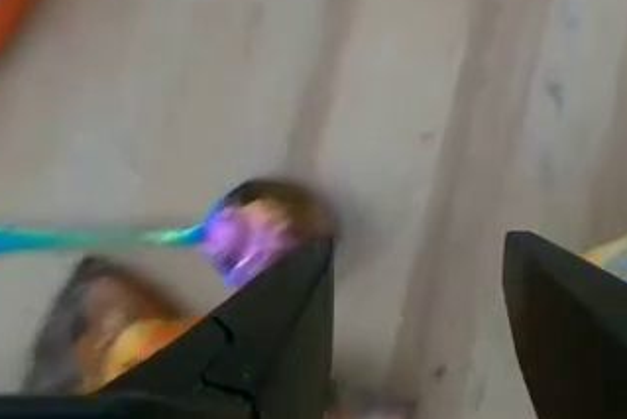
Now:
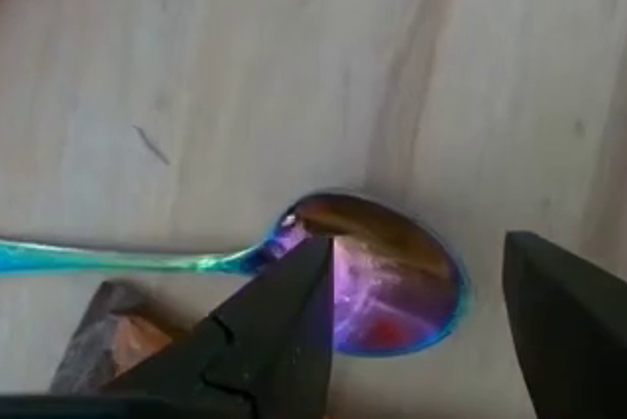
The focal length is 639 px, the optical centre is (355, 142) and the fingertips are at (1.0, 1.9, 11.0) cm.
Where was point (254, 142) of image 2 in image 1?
[203, 148]
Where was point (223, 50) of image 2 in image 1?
[183, 84]
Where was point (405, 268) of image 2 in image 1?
[304, 232]
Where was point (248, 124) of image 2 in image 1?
[199, 135]
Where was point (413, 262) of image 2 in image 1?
[312, 227]
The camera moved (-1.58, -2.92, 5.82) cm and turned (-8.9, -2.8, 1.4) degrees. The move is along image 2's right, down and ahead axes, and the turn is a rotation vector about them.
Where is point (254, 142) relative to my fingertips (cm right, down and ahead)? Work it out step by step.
In image 1: (203, 148)
Lens distortion: small
Corrected for the turn = (203, 148) rotated by (8.9, 2.8, -1.4) degrees = (233, 52)
Disparity in y = 52 − 142 = -90 px
Pixels from centre = 52 − 142 = -90 px
Depth = (focal length × move down − pixels from centre × move ahead) / disparity = (639 × (-2.92) − (-90) × 5.82) / (-90) = (-1865.88 − (-523.8)) / (-90) = -1342.08 / (-90) = 14.9 cm
Right of the camera = (x − centre x) × depth / focal length = (254 − 355) × 14.9 / 639 = -2.4 cm
Down from the camera = (y − centre y) × depth / focal length = (142 − 142) × 14.9 / 639 = 0.0 cm
From the fingertips = (right, down, depth) − fingertips = (-2.4, 0.0, 14.9) − (1.0, 1.9, 11.0) = (-3.4, -1.9, 3.9) cm
Would closing now pinch that exact spot? no
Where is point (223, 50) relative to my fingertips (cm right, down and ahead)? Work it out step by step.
In image 1: (183, 84)
Lens distortion: small
Corrected for the turn = (183, 84) rotated by (8.9, 2.8, -1.4) degrees = (210, -13)
Disparity in y = -13 − 50 = -63 px
Pixels from centre = -13 − 142 = -155 px
Depth = (focal length × move down − pixels from centre × move ahead) / disparity = (639 × (-2.92) − (-155) × 5.82) / (-63) = (-1865.88 − (-902.1)) / (-63) = -963.78 / (-63) = 15.3 cm
Right of the camera = (x − centre x) × depth / focal length = (223 − 355) × 15.3 / 639 = -3.2 cm
Down from the camera = (y − centre y) × depth / focal length = (50 − 142) × 15.3 / 639 = -2.2 cm
From the fingertips = (right, down, depth) − fingertips = (-3.2, -2.2, 15.3) − (1.0, 1.9, 11.0) = (-4.2, -4.1, 4.3) cm
Would closing now pinch that exact spot? no
